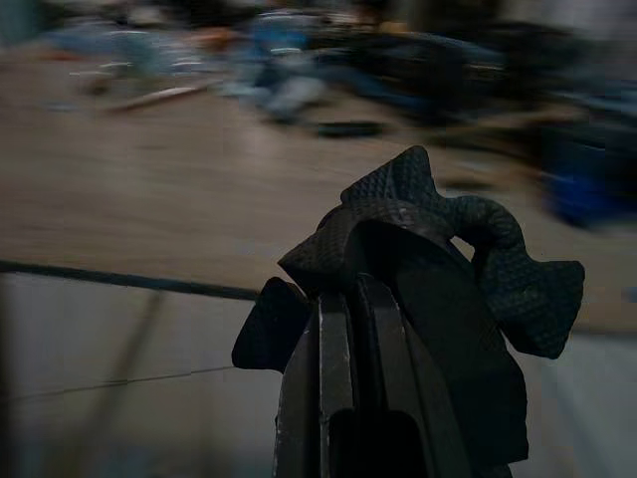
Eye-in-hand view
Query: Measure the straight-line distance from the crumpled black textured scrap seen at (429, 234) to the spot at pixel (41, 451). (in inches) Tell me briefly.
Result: Straight line: 39.0in.
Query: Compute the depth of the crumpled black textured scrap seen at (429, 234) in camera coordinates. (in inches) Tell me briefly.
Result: Depth: 4.7in.
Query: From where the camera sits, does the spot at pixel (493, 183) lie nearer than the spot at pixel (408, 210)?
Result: no
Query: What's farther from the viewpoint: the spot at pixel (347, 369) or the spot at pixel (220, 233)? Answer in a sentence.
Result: The farther one is the spot at pixel (220, 233).
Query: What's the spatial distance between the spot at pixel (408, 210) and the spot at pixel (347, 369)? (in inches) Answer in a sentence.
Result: It's about 2.6in.
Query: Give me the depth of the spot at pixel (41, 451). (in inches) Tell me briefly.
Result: 31.5in or so.
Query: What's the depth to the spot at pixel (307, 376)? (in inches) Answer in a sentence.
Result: It's about 3.0in away.
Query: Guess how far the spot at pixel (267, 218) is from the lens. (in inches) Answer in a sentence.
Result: The camera is 11.5in from the spot at pixel (267, 218).
